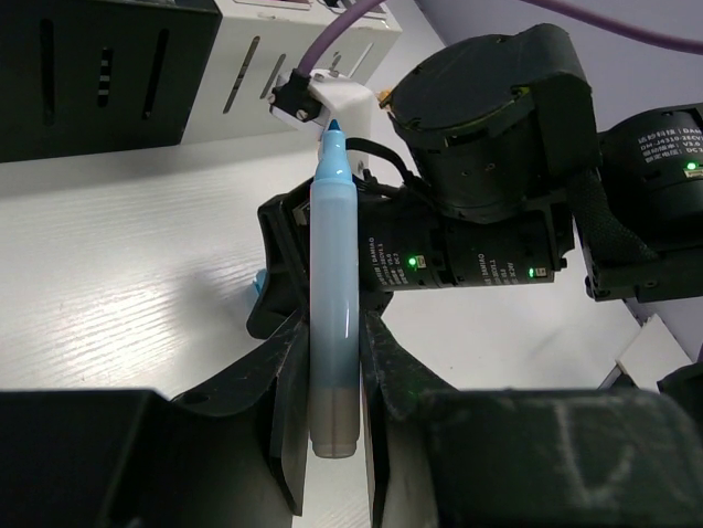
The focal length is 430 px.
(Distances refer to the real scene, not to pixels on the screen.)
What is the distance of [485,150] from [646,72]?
617mm

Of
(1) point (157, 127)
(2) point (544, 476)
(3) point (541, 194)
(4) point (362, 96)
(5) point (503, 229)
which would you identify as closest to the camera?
(2) point (544, 476)

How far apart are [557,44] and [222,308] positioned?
257mm

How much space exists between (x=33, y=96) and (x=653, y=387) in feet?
2.328

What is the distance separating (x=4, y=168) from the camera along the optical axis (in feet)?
0.925

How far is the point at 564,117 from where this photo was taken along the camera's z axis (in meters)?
0.156

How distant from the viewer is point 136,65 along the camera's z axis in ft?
0.891

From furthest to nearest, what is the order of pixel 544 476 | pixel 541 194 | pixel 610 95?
pixel 610 95 → pixel 541 194 → pixel 544 476

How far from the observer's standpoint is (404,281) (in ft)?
0.780

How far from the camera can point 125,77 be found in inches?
10.84

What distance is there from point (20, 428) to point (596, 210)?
7.49 inches

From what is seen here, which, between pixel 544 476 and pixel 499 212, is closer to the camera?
pixel 544 476

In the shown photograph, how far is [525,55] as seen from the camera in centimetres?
15.4

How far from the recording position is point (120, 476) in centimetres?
3.1

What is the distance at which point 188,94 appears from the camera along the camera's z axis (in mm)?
316

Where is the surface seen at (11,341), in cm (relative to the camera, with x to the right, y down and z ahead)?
(-19.1, 4.4, 24.1)

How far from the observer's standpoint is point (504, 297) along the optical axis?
1.621ft

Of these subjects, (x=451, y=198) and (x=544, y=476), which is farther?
(x=451, y=198)

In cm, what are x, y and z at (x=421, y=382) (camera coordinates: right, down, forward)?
(1.3, 2.3, 8.3)

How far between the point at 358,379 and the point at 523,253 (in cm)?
14.5

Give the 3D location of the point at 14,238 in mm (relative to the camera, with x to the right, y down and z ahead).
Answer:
(-208, -16, 266)

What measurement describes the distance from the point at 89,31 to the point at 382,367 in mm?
257

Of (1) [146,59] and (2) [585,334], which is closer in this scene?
(1) [146,59]
